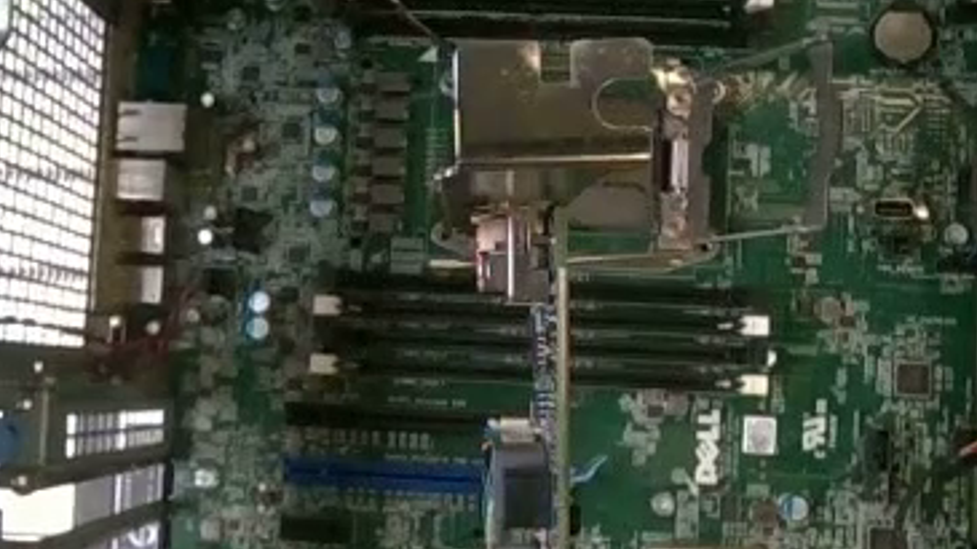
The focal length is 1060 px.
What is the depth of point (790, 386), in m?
0.372
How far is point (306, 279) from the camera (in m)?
0.385
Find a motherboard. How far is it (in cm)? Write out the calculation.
Position in the image: (772, 384)
Opposite edges: (172, 360), (972, 360)
Apparent span = 972 - 172 = 800 px
Real span ~ 28.6 cm
Depth = focal length * real span / apparent span = 1060 * 28.6 / 800 = 37.9 cm
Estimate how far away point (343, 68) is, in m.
0.388
